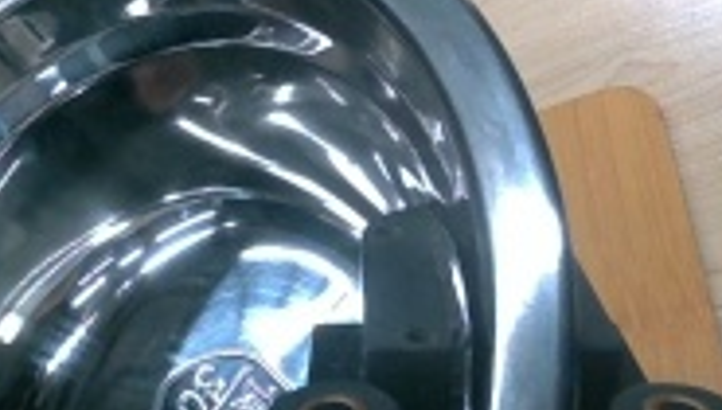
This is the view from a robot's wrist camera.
How far is the mat at (630,212) located from the surface at (411,357), in centimetres? Use a full sentence. Measured in 3D, the distance from the mat at (630,212) to the surface at (411,357) is 13.0 centimeters.
Depth reading at the surface at (692,302), in centimetres? Use a full sentence. As far as I can tell, the surface at (692,302) is 17.1 centimeters from the camera.
Distance of the surface at (634,48) relative to the surface at (712,376), in centimetres? Use a full sentence. Measured in 3D, the distance from the surface at (712,376) to the surface at (634,48) is 9.8 centimeters.
Pick the nearer of the surface at (411,357) and the surface at (68,193). Use a full sentence. Of the surface at (411,357) and the surface at (68,193), nearest the camera position is the surface at (411,357).
How far does the mat at (630,212) lie from the point of view of this shot, in centimetres? Use a full sentence. From the lens, the mat at (630,212) is about 19.2 centimeters away.
distance camera the surface at (634,48)
(in centimetres) Use a full sentence. The camera is separated from the surface at (634,48) by 22.4 centimeters.
Is the separation between the surface at (665,119) and the camera under 28 centimeters? yes
I'd like the distance from the camera to the surface at (712,376). (in centimetres) Use a full sentence. The depth at the surface at (712,376) is 16.0 centimeters.
